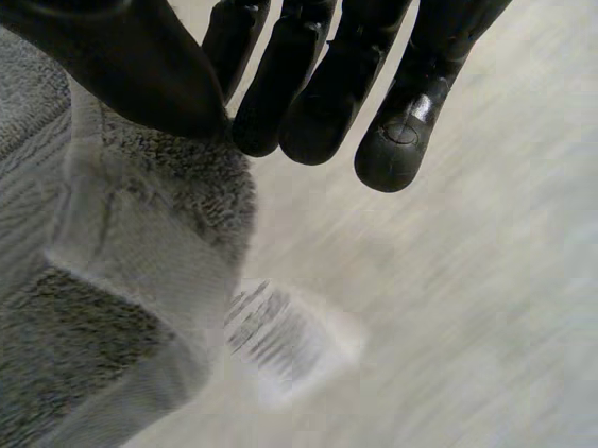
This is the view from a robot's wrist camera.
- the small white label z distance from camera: 0.49 metres
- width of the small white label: 0.13 metres
